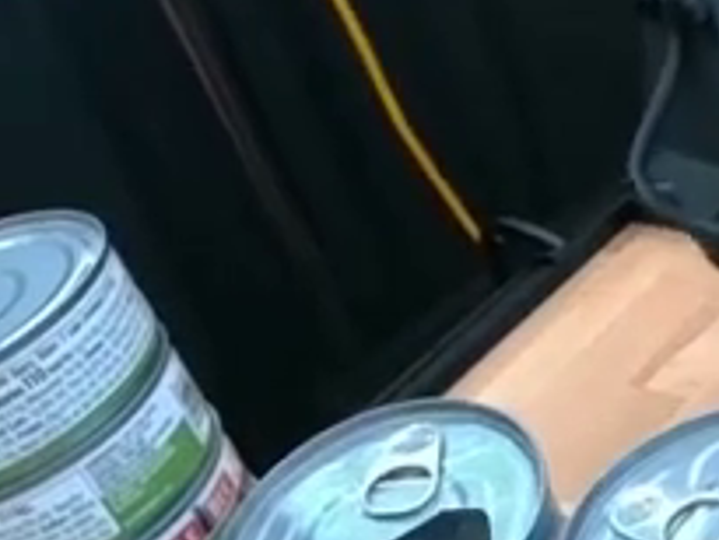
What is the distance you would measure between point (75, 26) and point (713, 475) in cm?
159.2

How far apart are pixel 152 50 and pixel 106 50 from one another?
110 mm

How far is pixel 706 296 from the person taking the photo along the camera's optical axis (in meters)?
0.748

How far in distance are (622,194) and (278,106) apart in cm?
125.8

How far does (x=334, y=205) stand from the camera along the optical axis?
7.087ft

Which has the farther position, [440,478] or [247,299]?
[247,299]

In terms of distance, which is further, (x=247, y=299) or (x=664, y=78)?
(x=247, y=299)

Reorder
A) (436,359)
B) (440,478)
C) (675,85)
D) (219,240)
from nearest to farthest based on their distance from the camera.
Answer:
(440,478)
(675,85)
(436,359)
(219,240)

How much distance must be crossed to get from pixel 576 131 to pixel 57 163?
87.9 cm

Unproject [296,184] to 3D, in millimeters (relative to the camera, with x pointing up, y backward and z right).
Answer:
(149, -2136, -98)

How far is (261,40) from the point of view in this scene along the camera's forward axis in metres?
2.012

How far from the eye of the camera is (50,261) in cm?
32.0

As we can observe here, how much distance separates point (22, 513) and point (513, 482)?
0.392 ft

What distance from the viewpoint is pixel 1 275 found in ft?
1.060

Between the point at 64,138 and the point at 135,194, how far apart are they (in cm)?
15.7

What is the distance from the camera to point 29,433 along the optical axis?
0.975ft

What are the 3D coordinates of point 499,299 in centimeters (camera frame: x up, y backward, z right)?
(-2.1, -81.1, 10.0)

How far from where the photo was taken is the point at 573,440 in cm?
67.5

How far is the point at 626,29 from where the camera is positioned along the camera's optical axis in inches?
77.78

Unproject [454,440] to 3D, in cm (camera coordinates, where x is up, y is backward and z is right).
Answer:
(-4.6, -31.0, 2.6)

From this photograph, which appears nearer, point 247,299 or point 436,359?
point 436,359

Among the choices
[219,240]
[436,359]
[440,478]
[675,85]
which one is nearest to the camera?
[440,478]

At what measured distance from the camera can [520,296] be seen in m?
0.808
